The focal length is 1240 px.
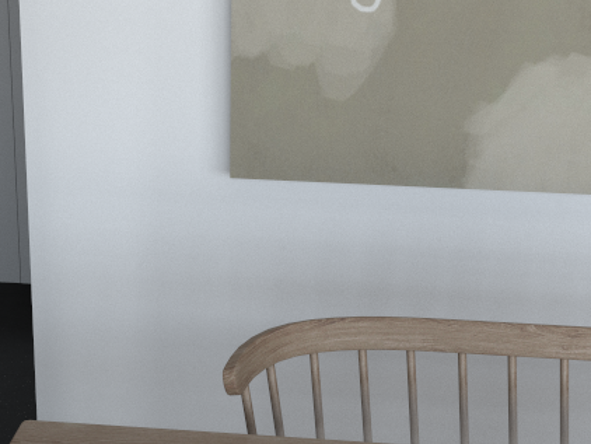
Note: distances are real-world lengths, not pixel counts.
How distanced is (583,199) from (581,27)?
1.28ft

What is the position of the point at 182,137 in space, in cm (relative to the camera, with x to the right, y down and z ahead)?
(-25, -18, 269)

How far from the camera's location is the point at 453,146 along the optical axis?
2.59 metres

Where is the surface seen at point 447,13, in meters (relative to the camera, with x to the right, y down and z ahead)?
(0.31, -0.42, 2.50)

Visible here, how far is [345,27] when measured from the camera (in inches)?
99.3

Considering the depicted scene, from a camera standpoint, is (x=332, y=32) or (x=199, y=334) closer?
(x=332, y=32)

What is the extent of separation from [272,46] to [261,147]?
0.22m

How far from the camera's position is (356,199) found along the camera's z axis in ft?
8.89

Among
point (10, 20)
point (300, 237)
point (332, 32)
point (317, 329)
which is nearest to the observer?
point (317, 329)

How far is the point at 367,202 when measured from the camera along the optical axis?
271 cm

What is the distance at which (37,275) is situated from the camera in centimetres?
283

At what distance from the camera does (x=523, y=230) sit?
2703 millimetres

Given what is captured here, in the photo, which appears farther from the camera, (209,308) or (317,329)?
(209,308)

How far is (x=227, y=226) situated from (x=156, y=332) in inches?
12.4

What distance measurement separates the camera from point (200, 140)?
8.83 feet

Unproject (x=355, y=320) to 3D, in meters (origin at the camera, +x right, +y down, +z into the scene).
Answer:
(0.09, 0.15, 1.97)

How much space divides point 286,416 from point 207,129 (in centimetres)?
71

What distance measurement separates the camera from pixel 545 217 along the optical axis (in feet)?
8.82

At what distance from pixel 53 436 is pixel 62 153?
3.66ft

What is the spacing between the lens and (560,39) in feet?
8.19

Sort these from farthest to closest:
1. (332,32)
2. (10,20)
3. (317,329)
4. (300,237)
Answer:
(10,20)
(300,237)
(332,32)
(317,329)

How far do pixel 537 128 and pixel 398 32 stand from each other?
350mm

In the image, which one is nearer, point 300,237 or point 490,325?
point 490,325
